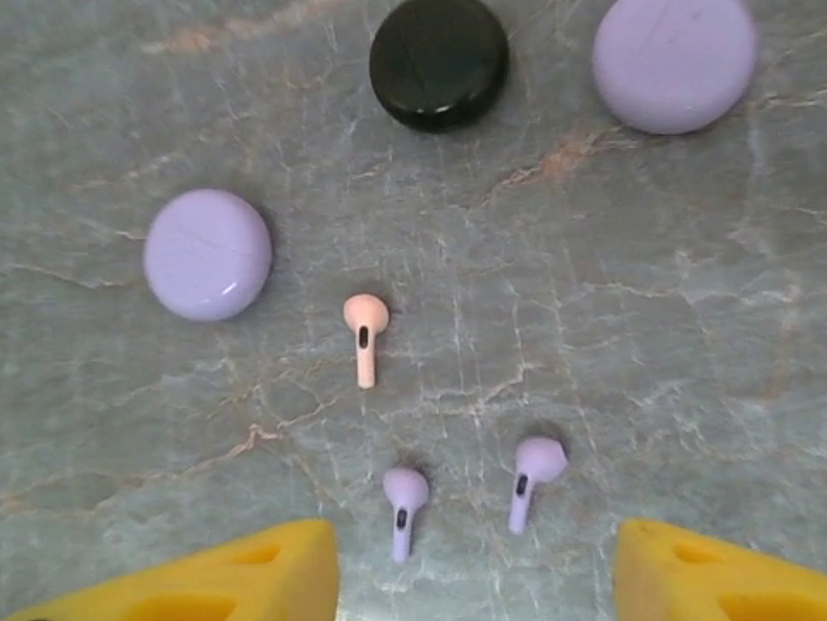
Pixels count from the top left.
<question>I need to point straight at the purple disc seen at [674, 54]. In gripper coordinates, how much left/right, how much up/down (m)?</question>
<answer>The sideways and vertical offset from the gripper's axis to the purple disc seen at [674, 54] is 0.061 m right and 0.049 m up.</answer>
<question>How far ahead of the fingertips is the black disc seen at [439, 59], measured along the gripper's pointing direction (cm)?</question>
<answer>Close to 16.8 cm.</answer>
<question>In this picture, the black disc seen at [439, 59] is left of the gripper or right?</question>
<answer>From what I can see, left.</answer>
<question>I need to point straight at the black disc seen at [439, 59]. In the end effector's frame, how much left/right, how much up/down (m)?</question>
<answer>The in-plane displacement from the gripper axis to the black disc seen at [439, 59] amounts to 0.012 m left and 0.045 m up.</answer>
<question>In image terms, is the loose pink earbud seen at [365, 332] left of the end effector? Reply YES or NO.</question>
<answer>YES</answer>
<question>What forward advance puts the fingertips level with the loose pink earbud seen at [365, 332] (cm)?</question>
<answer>I'd say 13.6 cm.</answer>
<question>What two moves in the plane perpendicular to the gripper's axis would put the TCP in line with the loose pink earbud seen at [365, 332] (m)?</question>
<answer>The in-plane displacement from the gripper axis to the loose pink earbud seen at [365, 332] amounts to 0.038 m left and 0.041 m down.</answer>
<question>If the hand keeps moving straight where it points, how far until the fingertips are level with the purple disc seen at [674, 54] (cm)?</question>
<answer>The purple disc seen at [674, 54] is 14.6 cm ahead.</answer>
